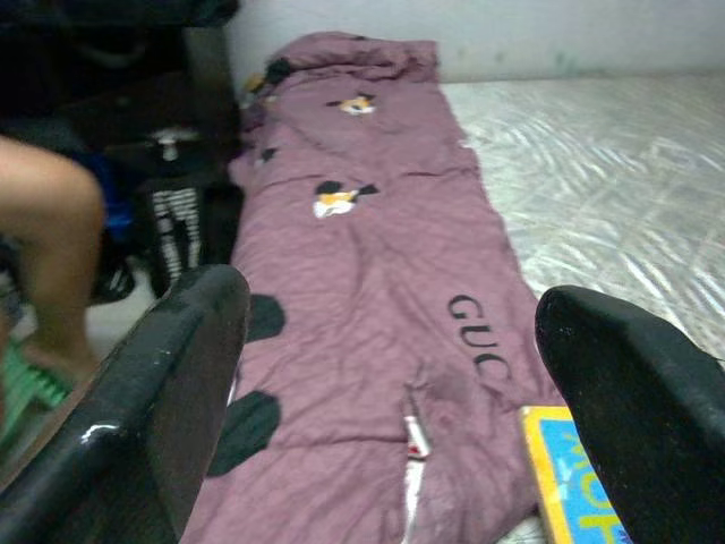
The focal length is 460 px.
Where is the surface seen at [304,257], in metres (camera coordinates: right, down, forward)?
(-0.088, -0.020, 0.669)

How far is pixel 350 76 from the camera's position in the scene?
4.003ft

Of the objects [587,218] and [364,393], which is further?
[587,218]

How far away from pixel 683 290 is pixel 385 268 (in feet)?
1.331

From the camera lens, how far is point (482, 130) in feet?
3.466

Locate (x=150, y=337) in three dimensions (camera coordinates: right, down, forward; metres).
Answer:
(-0.031, 0.010, 0.067)

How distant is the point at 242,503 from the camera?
0.377 metres

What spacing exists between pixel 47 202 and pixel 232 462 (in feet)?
1.562

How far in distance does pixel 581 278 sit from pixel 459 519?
417 mm

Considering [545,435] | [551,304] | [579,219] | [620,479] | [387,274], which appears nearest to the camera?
[620,479]

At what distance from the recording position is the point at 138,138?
101.4 cm

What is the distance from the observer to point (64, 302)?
773 mm

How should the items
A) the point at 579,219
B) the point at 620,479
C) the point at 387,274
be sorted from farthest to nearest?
the point at 579,219, the point at 387,274, the point at 620,479

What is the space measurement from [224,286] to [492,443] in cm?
38.3

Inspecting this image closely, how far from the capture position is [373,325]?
55.4 centimetres

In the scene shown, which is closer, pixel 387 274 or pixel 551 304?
pixel 551 304

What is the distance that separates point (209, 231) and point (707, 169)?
3.380 ft

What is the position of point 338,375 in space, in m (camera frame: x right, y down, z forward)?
(-0.029, 0.112, 0.496)

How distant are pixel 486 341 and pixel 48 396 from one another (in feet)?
2.792

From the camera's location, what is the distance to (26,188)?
61.8cm

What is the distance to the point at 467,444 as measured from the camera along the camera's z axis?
1.311 ft

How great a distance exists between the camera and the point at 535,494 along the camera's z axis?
392 mm
